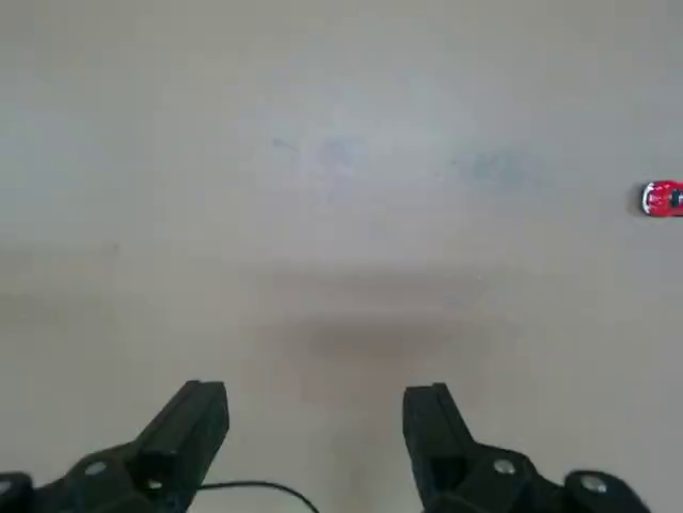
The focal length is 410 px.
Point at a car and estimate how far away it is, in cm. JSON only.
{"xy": [663, 199], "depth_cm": 53.9}
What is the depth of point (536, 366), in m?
0.591
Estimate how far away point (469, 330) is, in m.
0.588
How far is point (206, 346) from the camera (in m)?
0.612
